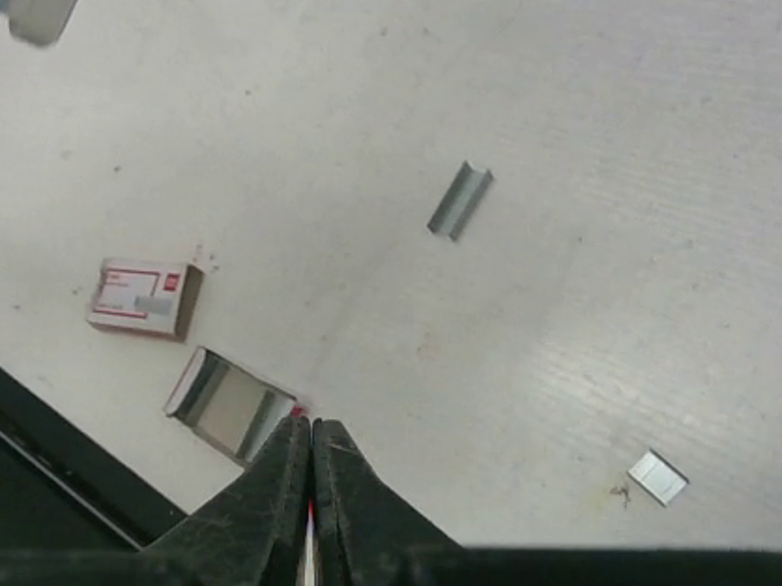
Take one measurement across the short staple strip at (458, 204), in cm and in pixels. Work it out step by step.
Real span ≈ 3.6 cm
Opposite edges: (440, 236), (479, 169)
Span in the image = √((479 − 440)² + (236 − 169)²) = 78 px
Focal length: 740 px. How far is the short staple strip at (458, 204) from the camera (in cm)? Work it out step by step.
Depth = focal length × real span / span in the image = 740 × 3.6 / 78 = 34.2 cm
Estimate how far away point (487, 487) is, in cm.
29.7
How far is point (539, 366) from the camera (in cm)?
30.1
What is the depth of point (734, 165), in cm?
28.8
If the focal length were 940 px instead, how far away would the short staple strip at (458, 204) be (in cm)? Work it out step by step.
Depth = focal length × real span / span in the image = 940 × 3.6 / 78 = 43.4 cm
